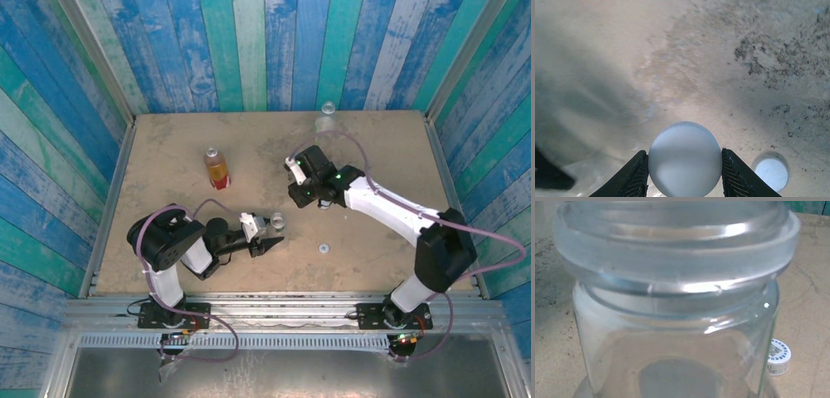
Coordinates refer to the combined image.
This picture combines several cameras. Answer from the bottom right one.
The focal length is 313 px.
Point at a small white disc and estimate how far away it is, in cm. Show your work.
Pixel: (778, 356)
Edge pixels: (769, 356), (789, 360)
Size in pixels = √((789 − 769)² + (360 − 356)²) = 20 px
Real size ≈ 1.4 cm
Distance = focal length × real size ÷ size in pixels = 313 × 1.4 ÷ 20 = 21.9 cm
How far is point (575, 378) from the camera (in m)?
0.223
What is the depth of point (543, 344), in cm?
25.4
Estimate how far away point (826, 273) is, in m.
0.363
